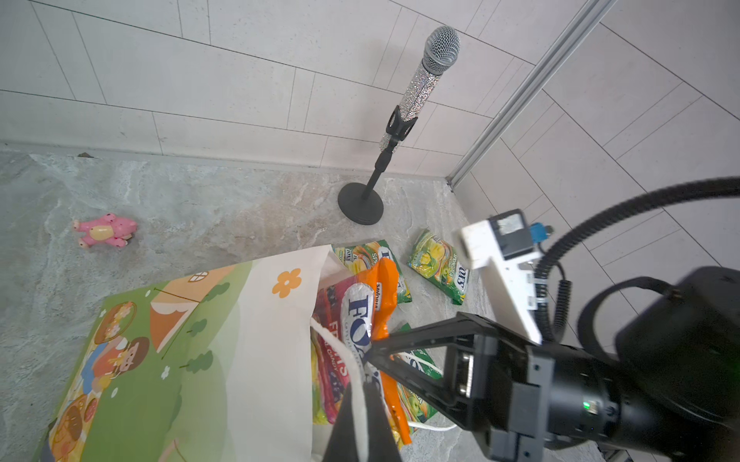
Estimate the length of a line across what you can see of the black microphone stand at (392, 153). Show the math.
True size ≈ 23.0 cm
Edge pixels: (350, 219), (416, 117)
Size in the image = √((416 − 350)² + (219 − 117)²) = 121 px
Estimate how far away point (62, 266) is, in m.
0.34
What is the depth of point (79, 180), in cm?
40.6
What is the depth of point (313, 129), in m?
0.57
